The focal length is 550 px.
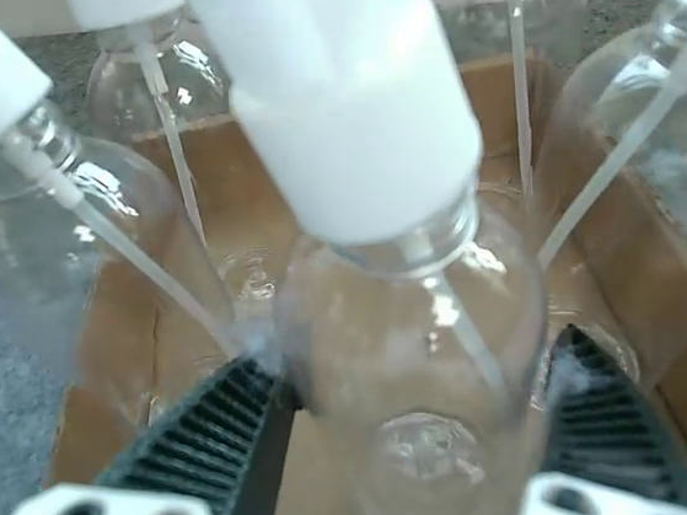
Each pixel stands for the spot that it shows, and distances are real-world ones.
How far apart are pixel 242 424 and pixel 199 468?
1.2 centimetres

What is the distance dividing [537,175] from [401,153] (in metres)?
0.16

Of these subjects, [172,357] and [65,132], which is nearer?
[65,132]

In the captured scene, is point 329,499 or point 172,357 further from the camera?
point 172,357

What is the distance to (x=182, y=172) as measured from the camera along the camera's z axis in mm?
145

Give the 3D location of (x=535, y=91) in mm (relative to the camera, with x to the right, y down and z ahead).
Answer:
(67, -58, 196)

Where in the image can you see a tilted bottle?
(401, 316)

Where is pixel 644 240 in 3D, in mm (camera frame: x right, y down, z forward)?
(79, -5, 148)

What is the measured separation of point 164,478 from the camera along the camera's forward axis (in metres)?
0.08

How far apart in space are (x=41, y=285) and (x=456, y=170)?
0.08 meters

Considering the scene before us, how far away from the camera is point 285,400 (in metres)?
0.11

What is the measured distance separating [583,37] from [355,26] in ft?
0.87

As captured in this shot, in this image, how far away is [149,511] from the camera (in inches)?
2.80

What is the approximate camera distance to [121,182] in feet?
0.35

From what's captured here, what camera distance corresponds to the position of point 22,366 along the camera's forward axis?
0.637ft

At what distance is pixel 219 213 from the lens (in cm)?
21.8

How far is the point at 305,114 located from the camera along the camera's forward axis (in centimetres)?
5.5

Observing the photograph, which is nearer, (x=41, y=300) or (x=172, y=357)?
(x=41, y=300)
